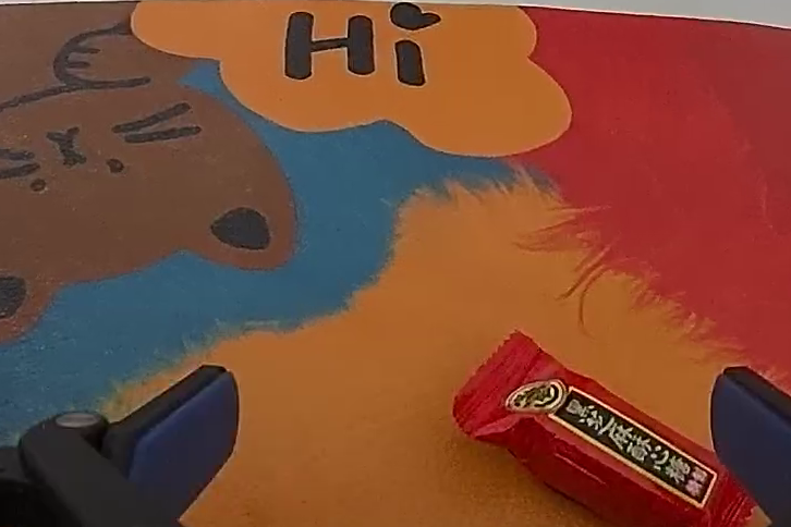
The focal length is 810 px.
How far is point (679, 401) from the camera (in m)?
0.19
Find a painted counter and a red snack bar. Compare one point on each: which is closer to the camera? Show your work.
Painted counter: at (704, 163), depth ≈ 25.1 cm
Red snack bar: at (600, 452), depth ≈ 15.6 cm
Depths: 15.6 < 25.1
Answer: red snack bar
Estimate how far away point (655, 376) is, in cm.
19.2
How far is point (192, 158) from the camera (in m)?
0.23
